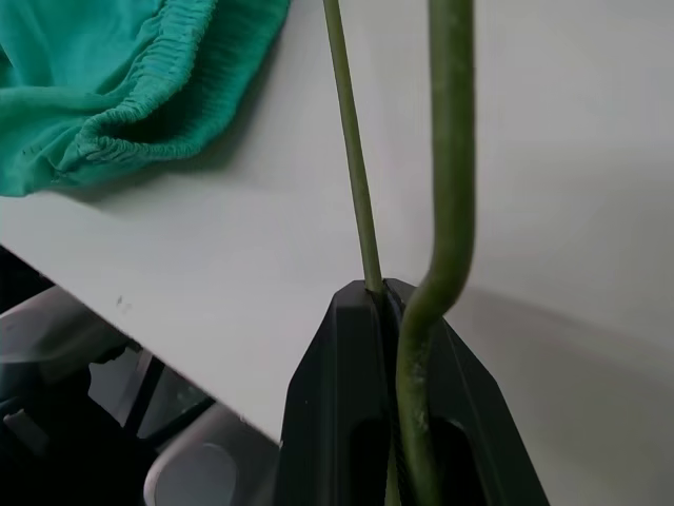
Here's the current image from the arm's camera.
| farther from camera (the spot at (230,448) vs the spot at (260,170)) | the spot at (230,448) |
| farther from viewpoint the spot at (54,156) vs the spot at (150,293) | the spot at (150,293) |
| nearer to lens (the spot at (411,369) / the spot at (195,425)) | the spot at (411,369) |
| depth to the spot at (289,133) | 148 mm |
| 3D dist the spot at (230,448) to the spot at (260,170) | 222 mm |
